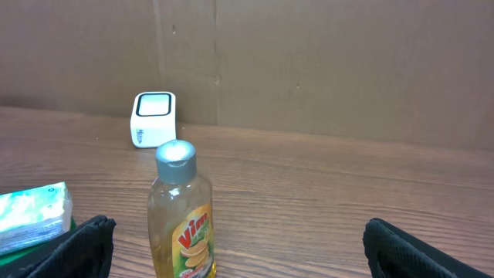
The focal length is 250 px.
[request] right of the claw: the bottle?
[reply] no
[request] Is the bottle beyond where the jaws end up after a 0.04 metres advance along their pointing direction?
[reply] yes
